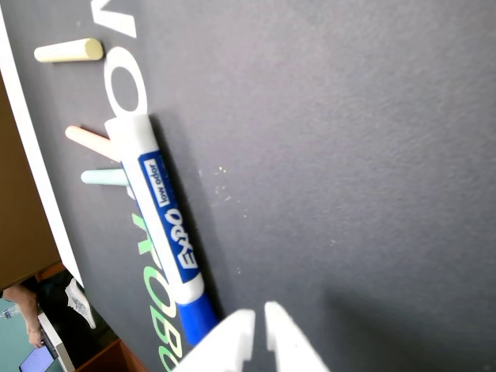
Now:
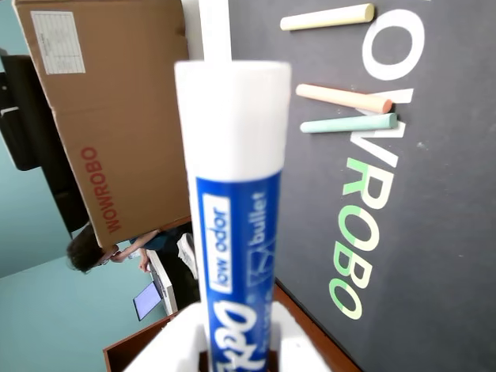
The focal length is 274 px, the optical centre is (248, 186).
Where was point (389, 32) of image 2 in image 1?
[119, 73]
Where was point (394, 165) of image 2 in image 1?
hidden
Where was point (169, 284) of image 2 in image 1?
[59, 341]
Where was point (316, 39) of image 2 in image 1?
[73, 75]
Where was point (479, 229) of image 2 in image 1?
[237, 300]
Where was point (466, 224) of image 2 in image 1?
[226, 293]
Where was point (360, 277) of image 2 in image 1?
[175, 345]
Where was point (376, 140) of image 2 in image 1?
hidden
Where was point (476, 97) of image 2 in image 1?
[196, 155]
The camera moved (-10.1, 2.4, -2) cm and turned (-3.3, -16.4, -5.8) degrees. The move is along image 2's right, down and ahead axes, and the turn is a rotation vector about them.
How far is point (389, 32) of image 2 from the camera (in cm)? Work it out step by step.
In image 1: (119, 73)
Lens distortion: small
Corrected for the turn = (119, 73) rotated by (3.3, 16.4, 5.8) degrees = (215, 56)
Parallax in x = 215 − 389 = -174 px
Pixels from centre = 215 − 248 = -33 px
Depth = (focal length × move right − pixels from centre × move ahead) / parallax = (274 × (-10.1) − (-33) × (-2)) / (-174) = (-2767.4 − 66) / (-174) = -2833.4 / (-174) = 16.3 cm
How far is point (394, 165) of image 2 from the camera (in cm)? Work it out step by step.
In image 1: hidden, so can't triangulate
Depth ≈ 18.4 cm
